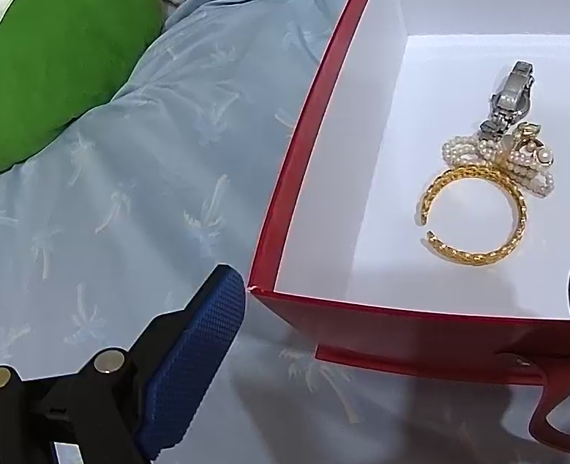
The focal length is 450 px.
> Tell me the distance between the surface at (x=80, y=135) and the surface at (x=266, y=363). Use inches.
About 12.3 in
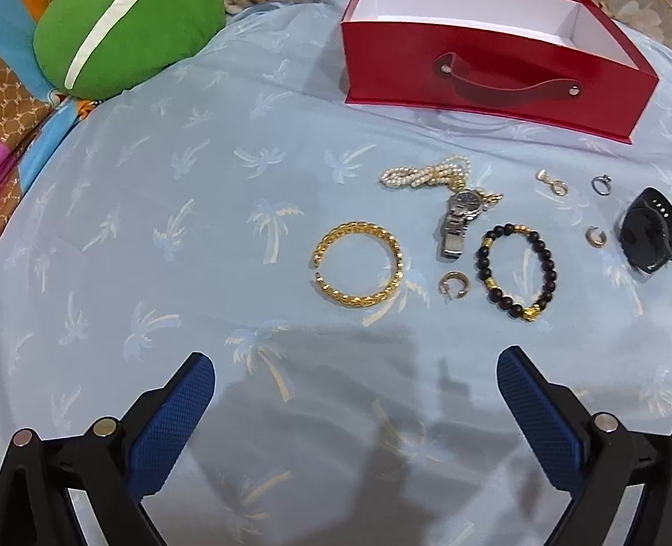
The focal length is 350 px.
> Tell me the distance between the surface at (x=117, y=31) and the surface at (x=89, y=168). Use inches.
About 10.6 in
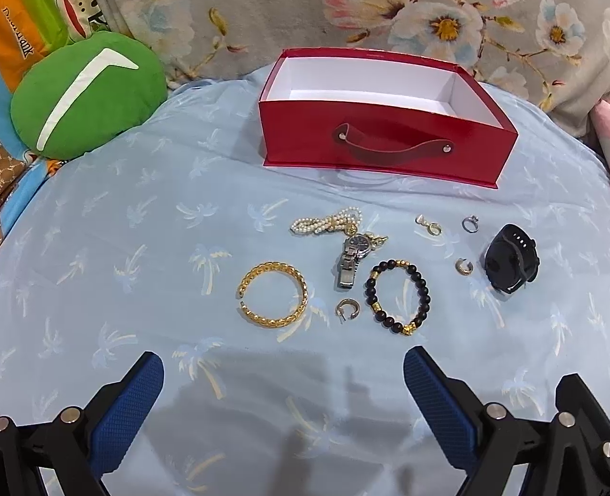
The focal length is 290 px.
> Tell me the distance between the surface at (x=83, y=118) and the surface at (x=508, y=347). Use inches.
About 29.0 in
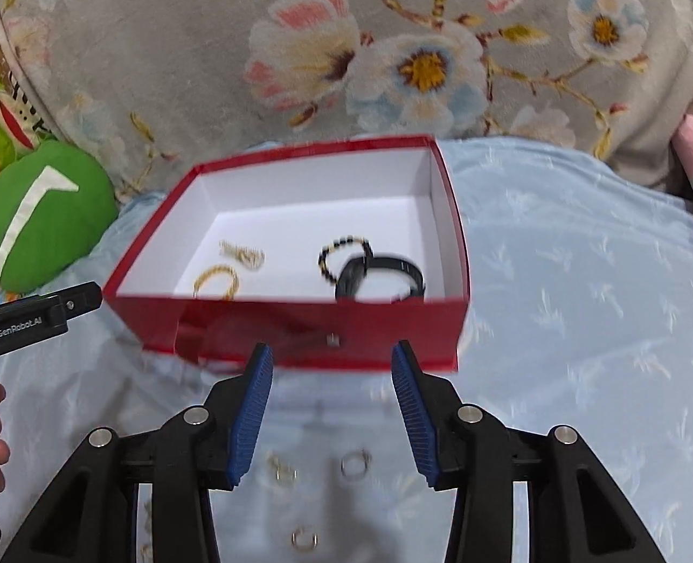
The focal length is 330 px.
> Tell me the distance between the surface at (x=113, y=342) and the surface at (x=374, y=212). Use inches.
About 14.6 in
